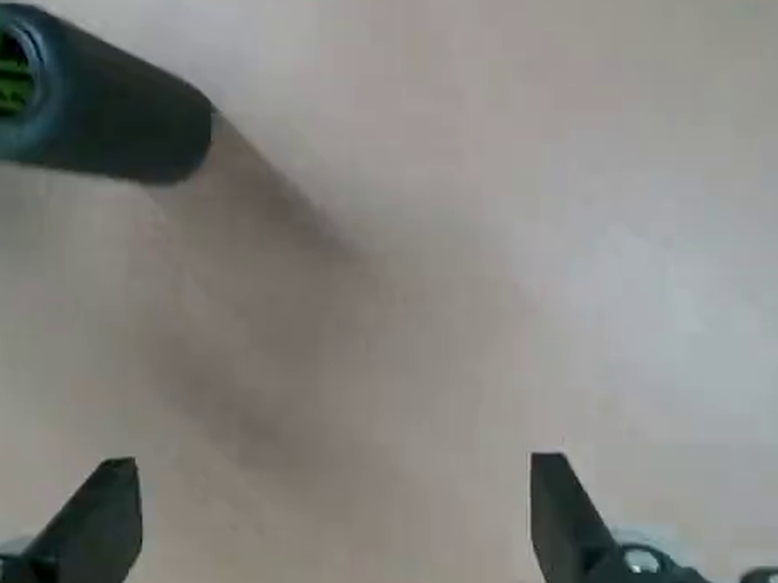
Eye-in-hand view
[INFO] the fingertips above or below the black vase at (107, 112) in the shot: Below.
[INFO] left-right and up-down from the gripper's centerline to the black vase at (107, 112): 159 mm left / 95 mm up.
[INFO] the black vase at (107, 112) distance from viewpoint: 406 mm.
